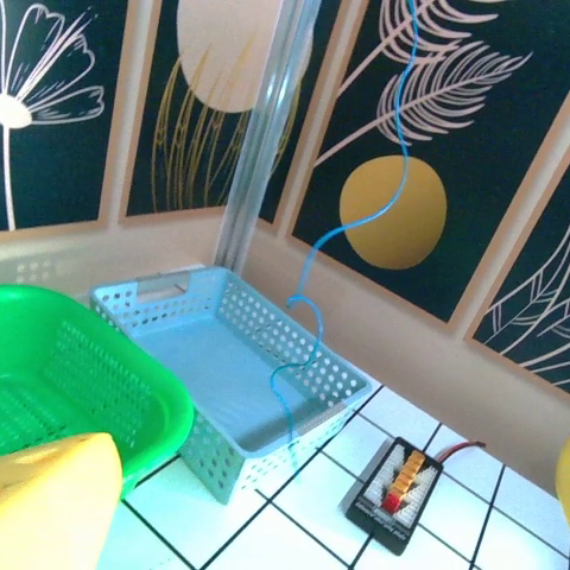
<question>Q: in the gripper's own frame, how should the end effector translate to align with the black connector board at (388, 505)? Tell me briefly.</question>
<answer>Just 5.9 centimetres to the right and 35.1 centimetres down.</answer>
